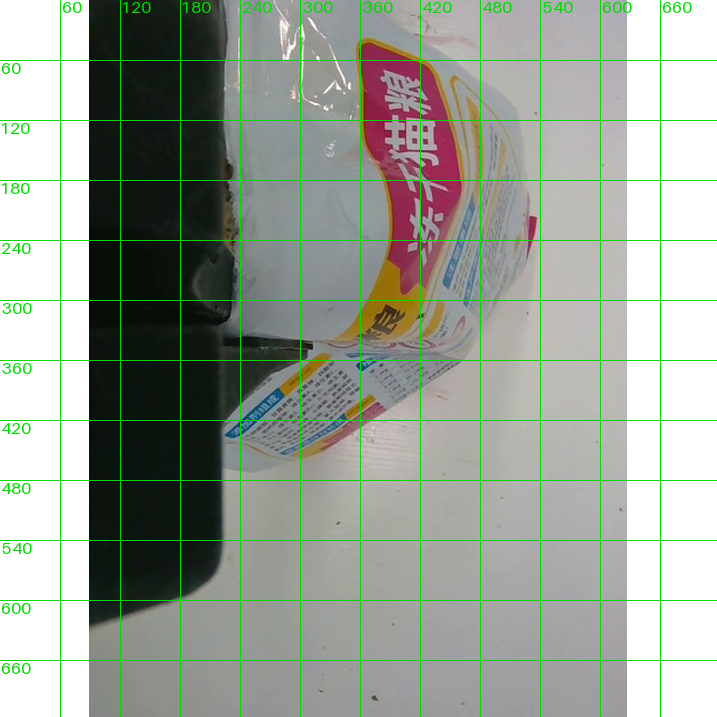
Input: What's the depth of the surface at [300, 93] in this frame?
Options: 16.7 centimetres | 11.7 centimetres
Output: 11.7 centimetres
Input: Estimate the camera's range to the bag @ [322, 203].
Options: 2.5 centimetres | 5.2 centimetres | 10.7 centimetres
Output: 10.7 centimetres
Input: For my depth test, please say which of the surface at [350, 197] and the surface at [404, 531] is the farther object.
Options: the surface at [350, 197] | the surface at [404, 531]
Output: the surface at [404, 531]
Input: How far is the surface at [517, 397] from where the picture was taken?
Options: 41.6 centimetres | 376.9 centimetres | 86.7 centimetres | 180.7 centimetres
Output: 41.6 centimetres
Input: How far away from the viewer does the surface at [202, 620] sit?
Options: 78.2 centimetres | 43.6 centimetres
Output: 43.6 centimetres
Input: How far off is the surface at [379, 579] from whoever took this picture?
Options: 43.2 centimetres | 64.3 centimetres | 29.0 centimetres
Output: 43.2 centimetres
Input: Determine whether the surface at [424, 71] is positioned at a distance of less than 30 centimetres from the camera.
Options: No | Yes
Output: Yes
